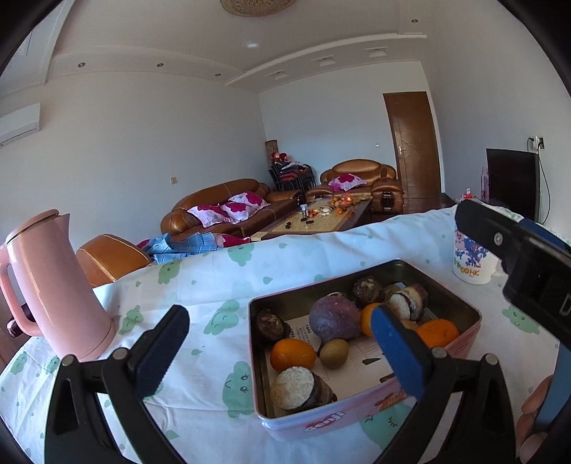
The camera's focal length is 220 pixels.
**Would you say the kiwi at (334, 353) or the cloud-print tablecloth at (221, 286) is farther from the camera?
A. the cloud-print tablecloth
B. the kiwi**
A

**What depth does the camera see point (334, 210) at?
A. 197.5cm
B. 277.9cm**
A

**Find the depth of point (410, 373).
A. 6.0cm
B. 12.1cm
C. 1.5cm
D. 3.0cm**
A

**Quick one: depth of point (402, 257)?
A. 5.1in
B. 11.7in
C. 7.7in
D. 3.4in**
B

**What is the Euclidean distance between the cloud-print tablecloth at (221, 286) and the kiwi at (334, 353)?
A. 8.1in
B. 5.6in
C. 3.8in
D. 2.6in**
A

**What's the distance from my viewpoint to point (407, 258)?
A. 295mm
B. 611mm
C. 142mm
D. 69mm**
A

